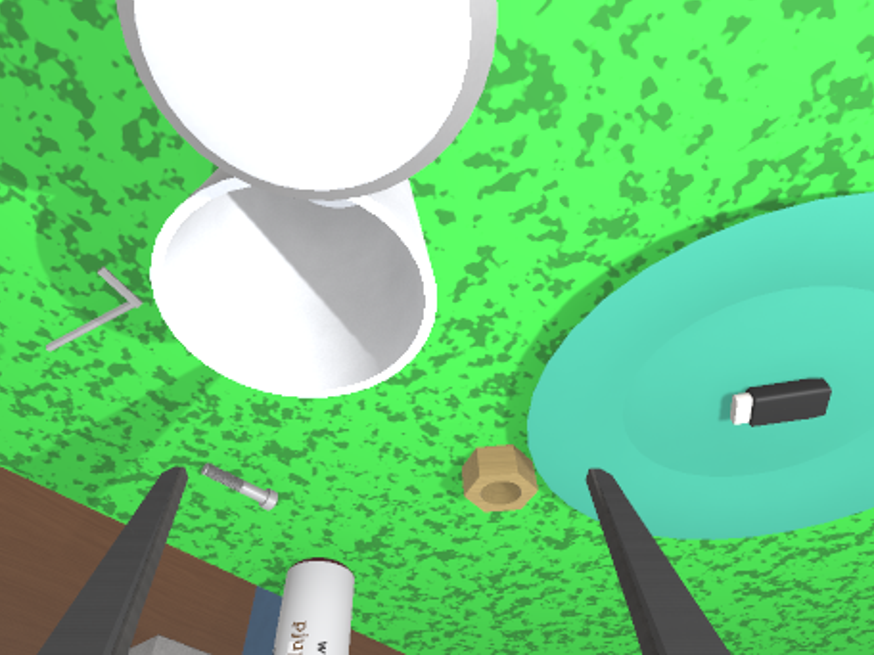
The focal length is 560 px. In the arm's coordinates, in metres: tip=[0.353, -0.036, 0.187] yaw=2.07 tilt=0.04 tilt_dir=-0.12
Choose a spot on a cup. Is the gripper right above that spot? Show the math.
Cup: at (296, 286)
Spot straight below the gripper: (397, 218)
Gap right in the picture: about -0.036 m
Gap up in the picture: about -0.019 m
Picture right, in the arm's axes = (cos(yaw), sin(yaw)) = (cos(2.07), sin(2.07)) = (-0.479, 0.878)
Picture up, in the arm's axes = (-sin(yaw), cos(yaw)) = (-0.878, -0.479)
Move = gap right * picture right + gap up * picture up = -0.036 * (-0.479, 0.878) + (-0.019) * (-0.878, -0.479) = (0.034, -0.023) m
Goal = tip + move = (0.353, -0.036) + (0.034, -0.023) = (0.387, -0.059) m
Length of the move = sqrt(0.034^2 + (-0.023)^2) = 0.041 m
Lined up (within 0.02 m)? 0.041 >= 0.02, so no
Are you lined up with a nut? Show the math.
Nut: at (493, 470)
Spot straight below the gripper: (397, 218)
Gap right in the picture: about 0.059 m
Gap up in the picture: about -0.180 m
Picture right, in the arm's axes = (cos(yaw), sin(yaw)) = (cos(2.07), sin(2.07)) = (-0.479, 0.878)
Picture up, in the arm's axes = (-sin(yaw), cos(yaw)) = (-0.878, -0.479)
Move = gap right * picture right + gap up * picture up = 0.059 * (-0.479, 0.878) + (-0.180) * (-0.878, -0.479) = (0.130, 0.138) m
Goal = tip + move = (0.353, -0.036) + (0.130, 0.138) = (0.483, 0.102) m
Length of the move = sqrt(0.130^2 + 0.138^2) = 0.190 m
Lined up (within 0.02 m)? 0.190 >= 0.02, so no
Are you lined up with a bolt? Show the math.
Bolt: at (242, 485)
Spot straight below the gripper: (397, 218)
Gap right in the picture: about -0.098 m
Gap up in the picture: about -0.218 m
Picture right, in the arm's axes = (cos(yaw), sin(yaw)) = (cos(2.07), sin(2.07)) = (-0.479, 0.878)
Picture up, in the arm's axes = (-sin(yaw), cos(yaw)) = (-0.878, -0.479)
Move = gap right * picture right + gap up * picture up = -0.098 * (-0.479, 0.878) + (-0.218) * (-0.878, -0.479) = (0.238, 0.018) m
Goal = tip + move = (0.353, -0.036) + (0.238, 0.018) = (0.591, -0.018) m
Length of the move = sqrt(0.238^2 + 0.018^2) = 0.239 m
Lined up (within 0.02 m)? 0.239 >= 0.02, so no
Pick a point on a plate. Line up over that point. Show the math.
Plate: at (712, 347)
Spot straight below the gripper: (397, 218)
Gap right in the picture: about 0.160 m
Gap up in the picture: about -0.091 m
Picture right, in the arm's axes = (cos(yaw), sin(yaw)) = (cos(2.07), sin(2.07)) = (-0.479, 0.878)
Picture up, in the arm's axes = (-sin(yaw), cos(yaw)) = (-0.878, -0.479)
Move = gap right * picture right + gap up * picture up = 0.160 * (-0.479, 0.878) + (-0.091) * (-0.878, -0.479) = (0.003, 0.184) m
Goal = tip + move = (0.353, -0.036) + (0.003, 0.184) = (0.356, 0.148) m
Length of the move = sqrt(0.003^2 + 0.184^2) = 0.184 m
Lined up to begin with (within 0.02 m)? 0.184 >= 0.02, so no
